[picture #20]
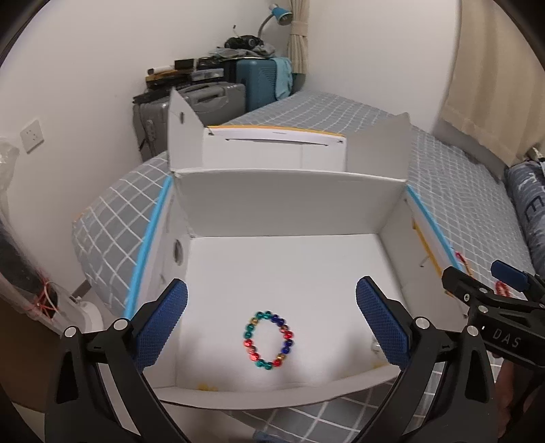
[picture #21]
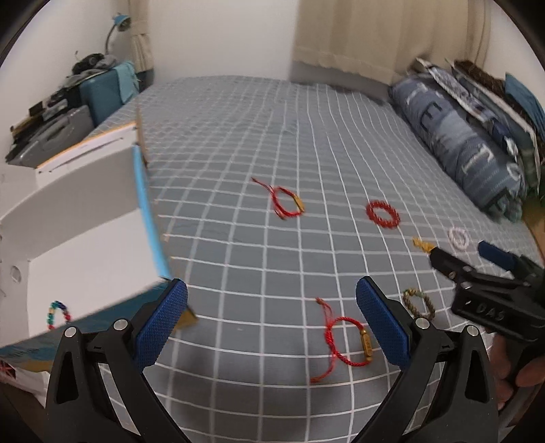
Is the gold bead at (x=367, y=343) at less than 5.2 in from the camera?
no
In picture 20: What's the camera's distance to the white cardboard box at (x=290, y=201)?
11.0 in
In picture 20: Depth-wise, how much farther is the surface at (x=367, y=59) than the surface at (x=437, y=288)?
23.8 in
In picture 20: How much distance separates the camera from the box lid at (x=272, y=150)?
18.0 in
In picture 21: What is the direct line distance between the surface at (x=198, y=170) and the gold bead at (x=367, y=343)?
16.9 in
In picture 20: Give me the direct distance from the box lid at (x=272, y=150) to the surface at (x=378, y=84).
37.7 in
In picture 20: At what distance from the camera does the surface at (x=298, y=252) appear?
12.3 in
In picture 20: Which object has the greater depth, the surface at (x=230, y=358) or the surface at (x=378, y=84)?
the surface at (x=378, y=84)
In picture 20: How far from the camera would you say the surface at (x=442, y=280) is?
4.7 in
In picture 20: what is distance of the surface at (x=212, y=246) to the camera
12.0 in
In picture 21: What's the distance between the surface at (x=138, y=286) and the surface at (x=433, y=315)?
16.9 in
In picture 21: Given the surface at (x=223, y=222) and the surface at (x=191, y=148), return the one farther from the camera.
the surface at (x=191, y=148)
